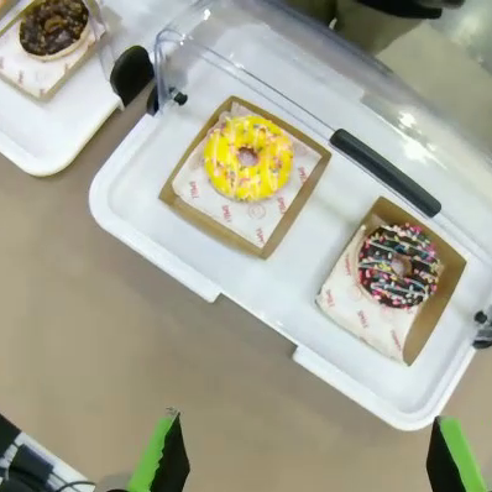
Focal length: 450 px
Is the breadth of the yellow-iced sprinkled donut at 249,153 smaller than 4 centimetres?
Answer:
No.
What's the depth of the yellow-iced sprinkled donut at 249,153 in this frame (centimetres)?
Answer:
46.0 centimetres.
